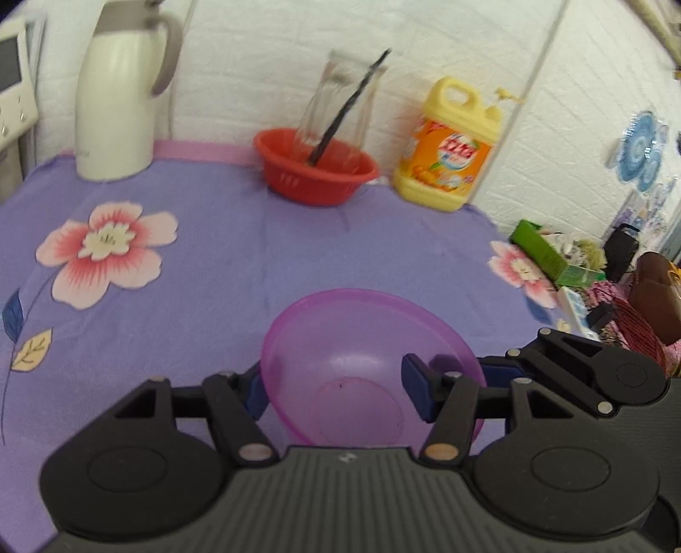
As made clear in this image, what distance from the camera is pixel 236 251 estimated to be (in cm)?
30.9

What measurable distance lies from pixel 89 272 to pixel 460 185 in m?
0.567

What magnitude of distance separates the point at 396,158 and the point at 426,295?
1.156ft

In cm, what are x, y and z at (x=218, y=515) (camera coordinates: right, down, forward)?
(-2.3, 4.0, 4.1)

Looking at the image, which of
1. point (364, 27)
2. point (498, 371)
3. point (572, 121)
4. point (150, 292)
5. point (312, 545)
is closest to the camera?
point (312, 545)

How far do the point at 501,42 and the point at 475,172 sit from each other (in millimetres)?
298

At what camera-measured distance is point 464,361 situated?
0.495 ft

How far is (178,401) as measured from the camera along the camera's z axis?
0.276 ft

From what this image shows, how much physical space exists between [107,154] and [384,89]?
46.0 centimetres

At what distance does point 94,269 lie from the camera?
0.222 meters

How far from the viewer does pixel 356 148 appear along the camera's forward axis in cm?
41.5

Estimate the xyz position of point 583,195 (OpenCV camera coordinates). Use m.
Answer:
(0.769, -0.291, 0.816)

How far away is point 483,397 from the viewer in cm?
9.2

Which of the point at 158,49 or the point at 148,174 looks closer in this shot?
the point at 158,49

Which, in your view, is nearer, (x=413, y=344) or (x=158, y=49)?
(x=413, y=344)

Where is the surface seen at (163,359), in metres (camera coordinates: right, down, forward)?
(-0.137, 0.056, 0.198)

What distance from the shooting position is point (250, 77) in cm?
41.3

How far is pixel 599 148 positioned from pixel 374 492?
1086 millimetres

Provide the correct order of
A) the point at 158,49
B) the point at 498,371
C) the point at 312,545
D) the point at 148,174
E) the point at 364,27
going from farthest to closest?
the point at 364,27, the point at 148,174, the point at 158,49, the point at 498,371, the point at 312,545

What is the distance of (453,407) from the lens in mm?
79

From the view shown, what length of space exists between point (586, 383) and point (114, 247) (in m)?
0.385

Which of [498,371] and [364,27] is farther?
[364,27]

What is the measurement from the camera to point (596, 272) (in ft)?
2.507
